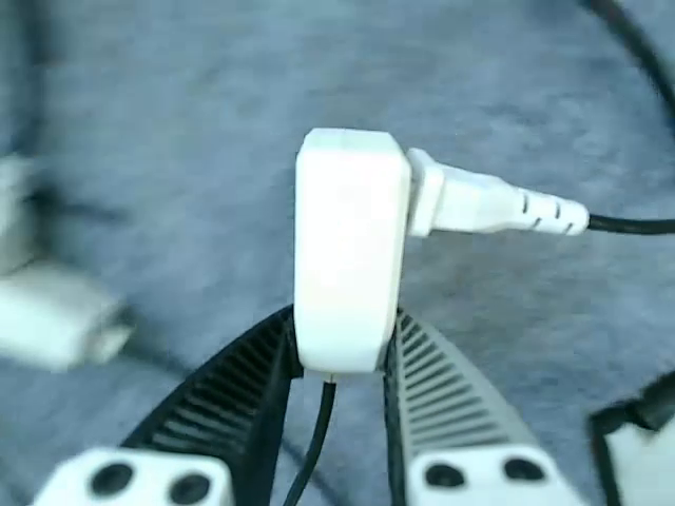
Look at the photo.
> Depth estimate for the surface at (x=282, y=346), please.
about 11.4 cm
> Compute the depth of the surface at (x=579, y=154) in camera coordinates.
about 12.8 cm
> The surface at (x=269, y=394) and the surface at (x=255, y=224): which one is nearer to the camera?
the surface at (x=269, y=394)
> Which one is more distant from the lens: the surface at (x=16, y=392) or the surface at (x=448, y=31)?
the surface at (x=16, y=392)
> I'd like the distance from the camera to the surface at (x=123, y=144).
about 14.6 cm
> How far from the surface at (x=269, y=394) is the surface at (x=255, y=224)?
about 6.6 cm
